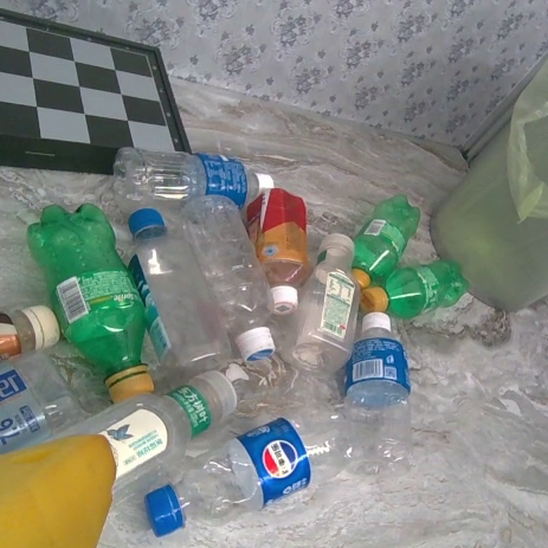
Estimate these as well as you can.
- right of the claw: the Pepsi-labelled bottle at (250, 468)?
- No.
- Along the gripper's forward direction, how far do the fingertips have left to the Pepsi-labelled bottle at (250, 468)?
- 171 millimeters.
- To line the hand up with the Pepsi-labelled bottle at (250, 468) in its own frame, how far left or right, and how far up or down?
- 65 millimeters left, 187 millimeters down.
